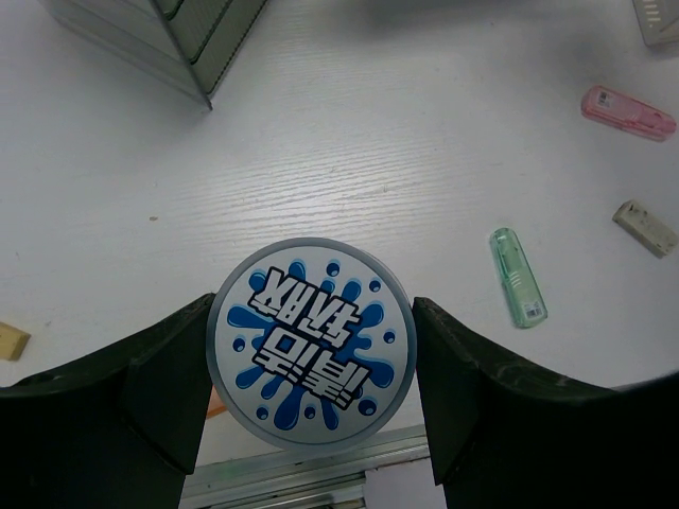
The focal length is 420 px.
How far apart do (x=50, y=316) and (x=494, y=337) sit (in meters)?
0.37

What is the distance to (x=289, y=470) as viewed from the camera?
8.8 cm

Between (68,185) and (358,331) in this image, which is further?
(68,185)

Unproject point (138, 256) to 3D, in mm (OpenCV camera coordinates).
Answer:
(-162, -2, 348)

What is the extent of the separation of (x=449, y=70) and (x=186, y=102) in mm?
238

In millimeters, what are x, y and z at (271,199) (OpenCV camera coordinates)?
(-52, -50, 358)

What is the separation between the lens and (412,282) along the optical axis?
0.36m

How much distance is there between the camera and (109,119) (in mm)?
359

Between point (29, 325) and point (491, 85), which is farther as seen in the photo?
point (491, 85)

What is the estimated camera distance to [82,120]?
0.36 m

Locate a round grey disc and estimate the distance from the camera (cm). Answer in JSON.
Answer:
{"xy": [309, 343], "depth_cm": 11.6}

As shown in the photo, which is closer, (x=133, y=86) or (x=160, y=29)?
(x=160, y=29)

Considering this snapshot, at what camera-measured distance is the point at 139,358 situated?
9.0cm

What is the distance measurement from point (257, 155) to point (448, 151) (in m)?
0.17

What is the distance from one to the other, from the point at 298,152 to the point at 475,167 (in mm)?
158

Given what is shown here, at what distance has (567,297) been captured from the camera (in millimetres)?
362

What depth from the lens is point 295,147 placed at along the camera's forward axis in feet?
1.19

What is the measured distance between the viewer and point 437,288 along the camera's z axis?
0.36m
